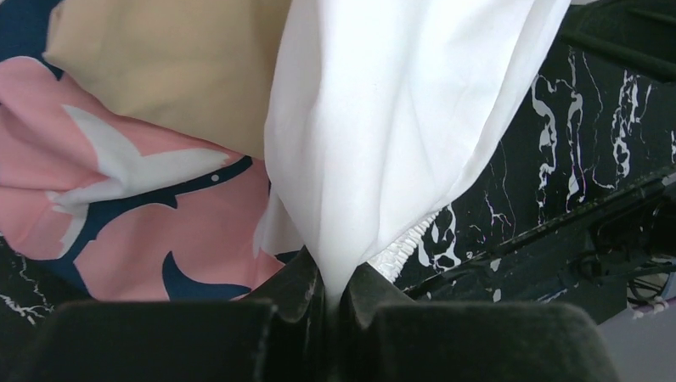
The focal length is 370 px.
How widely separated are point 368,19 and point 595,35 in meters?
0.184

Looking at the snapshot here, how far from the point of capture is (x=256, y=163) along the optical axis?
0.734 feet

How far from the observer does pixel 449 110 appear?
16.5 cm

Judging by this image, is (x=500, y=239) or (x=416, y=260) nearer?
(x=416, y=260)

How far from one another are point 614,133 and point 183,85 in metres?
0.399

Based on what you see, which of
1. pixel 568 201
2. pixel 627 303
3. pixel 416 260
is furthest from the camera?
pixel 627 303

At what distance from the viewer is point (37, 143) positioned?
0.170 metres

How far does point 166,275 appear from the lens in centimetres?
21.3

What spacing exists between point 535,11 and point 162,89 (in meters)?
0.183

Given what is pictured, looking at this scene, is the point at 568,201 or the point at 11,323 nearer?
the point at 11,323

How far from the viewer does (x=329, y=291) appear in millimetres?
96

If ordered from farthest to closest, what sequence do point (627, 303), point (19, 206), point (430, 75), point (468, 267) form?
point (627, 303) → point (468, 267) → point (19, 206) → point (430, 75)

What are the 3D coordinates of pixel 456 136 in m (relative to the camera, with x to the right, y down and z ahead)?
(0.054, -0.025, 0.168)

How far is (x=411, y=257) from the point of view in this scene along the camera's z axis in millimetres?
286

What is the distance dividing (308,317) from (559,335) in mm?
42

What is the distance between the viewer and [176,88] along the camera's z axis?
6.87 inches

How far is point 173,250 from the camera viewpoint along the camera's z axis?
213 millimetres

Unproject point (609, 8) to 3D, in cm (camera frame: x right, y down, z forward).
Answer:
(17.0, -11.4, 22.7)

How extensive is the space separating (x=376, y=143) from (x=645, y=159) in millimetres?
407

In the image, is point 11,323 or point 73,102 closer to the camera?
point 73,102

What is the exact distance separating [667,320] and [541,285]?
0.244 m

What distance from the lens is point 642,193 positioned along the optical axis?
1.292 ft

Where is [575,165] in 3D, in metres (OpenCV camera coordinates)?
(0.226, -0.024, 0.347)
